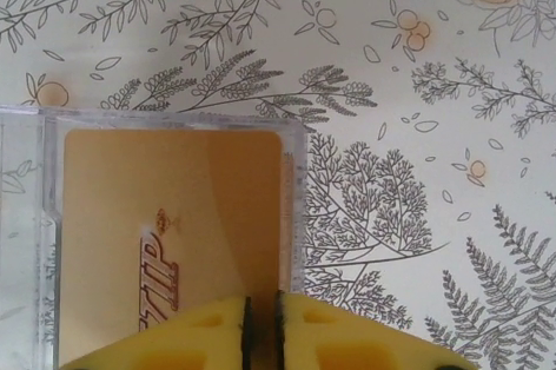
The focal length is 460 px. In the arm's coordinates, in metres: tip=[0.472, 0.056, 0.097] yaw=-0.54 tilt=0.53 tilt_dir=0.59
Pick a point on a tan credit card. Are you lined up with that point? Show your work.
Tan credit card: at (170, 200)
Going straight down, the gripper lands at: (206, 246)
Offset right in the image ≈ -0.017 m
Offset up in the image ≈ 0.023 m
Image right, in the arm's axes = (cos(yaw), sin(yaw)) = (cos(-0.54), sin(-0.54)) = (0.858, -0.514)
Image up, in the arm's axes = (-sin(yaw), cos(yaw)) = (0.514, 0.858)
Move = offset right × image right + offset up × image up = -0.017 × (0.858, -0.514) + 0.023 × (0.514, 0.858) = (-0.003, 0.028) m
New position = tip + move = (0.472, 0.056) + (-0.003, 0.028) = (0.469, 0.084) m
Length of the move = √((-0.003)² + 0.028²) = 0.028 m
Lined up (within 0.02 m)? 0.028 ≥ 0.02, so no
